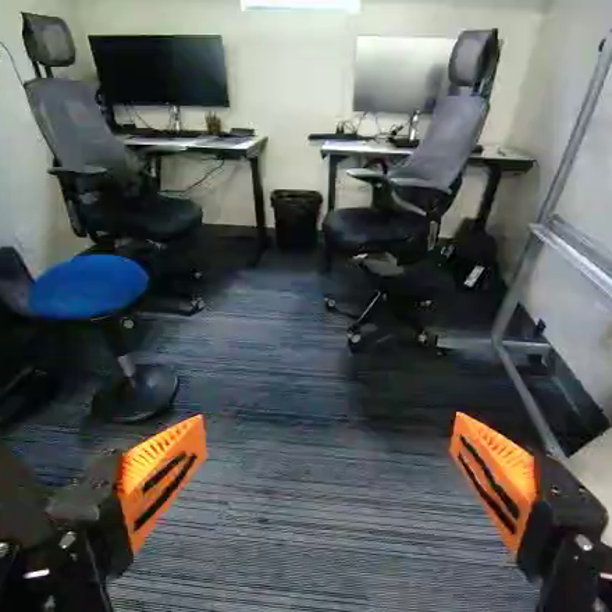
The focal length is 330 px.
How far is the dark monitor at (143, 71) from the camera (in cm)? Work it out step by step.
Real span: about 80.0 cm
Edges: (98, 71), (226, 71)
Apparent span = 226 - 98 = 128 px
Distance from the camera = focal length * real span / apparent span = 330 * 80.0 / 128 = 206.2 cm
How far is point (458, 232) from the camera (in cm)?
253.2
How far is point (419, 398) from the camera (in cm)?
142.0
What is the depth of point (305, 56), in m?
2.06
